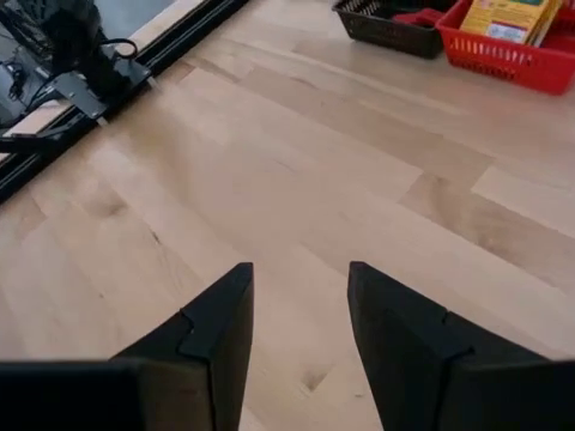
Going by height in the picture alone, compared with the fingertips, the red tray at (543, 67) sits higher.
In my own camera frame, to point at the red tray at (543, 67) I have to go up.
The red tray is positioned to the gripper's right.
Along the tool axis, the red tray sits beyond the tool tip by 31.7 cm.
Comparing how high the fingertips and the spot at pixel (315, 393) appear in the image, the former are higher.
